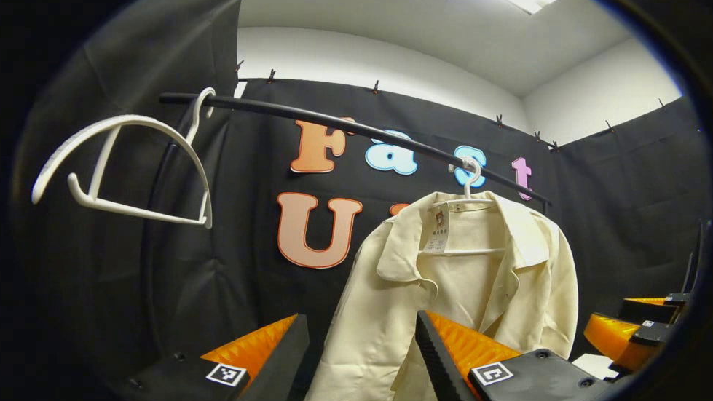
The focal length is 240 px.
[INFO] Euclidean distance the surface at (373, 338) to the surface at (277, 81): 132.0 centimeters
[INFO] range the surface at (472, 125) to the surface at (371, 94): 59.0 centimeters
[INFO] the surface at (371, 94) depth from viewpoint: 109.2 centimeters
